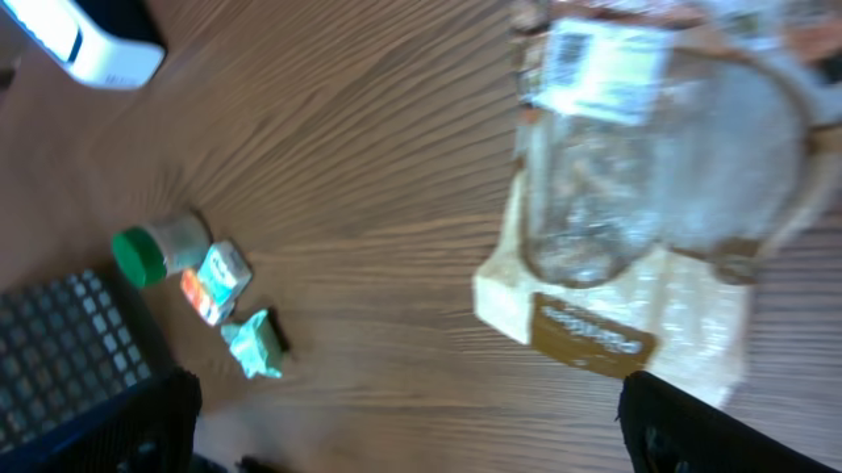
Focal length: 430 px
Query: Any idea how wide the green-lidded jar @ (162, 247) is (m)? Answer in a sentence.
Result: The true width of the green-lidded jar @ (162, 247) is 0.062 m.
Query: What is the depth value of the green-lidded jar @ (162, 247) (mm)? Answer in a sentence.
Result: The green-lidded jar @ (162, 247) is at a depth of 470 mm.
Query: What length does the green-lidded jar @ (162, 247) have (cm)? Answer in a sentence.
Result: End to end, the green-lidded jar @ (162, 247) spans about 10.3 cm.
